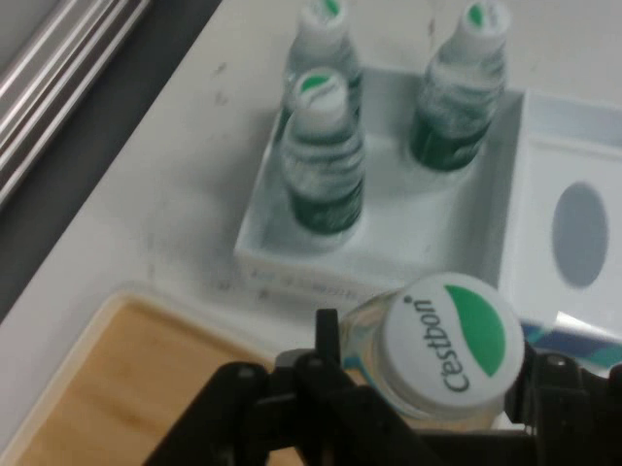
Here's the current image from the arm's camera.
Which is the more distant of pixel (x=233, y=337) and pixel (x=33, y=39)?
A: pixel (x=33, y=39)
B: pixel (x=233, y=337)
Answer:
A
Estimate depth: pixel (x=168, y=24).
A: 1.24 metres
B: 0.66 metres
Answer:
B
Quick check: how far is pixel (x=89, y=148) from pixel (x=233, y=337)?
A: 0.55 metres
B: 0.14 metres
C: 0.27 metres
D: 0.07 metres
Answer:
C
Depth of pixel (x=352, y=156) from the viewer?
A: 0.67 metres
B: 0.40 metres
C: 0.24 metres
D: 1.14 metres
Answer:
B
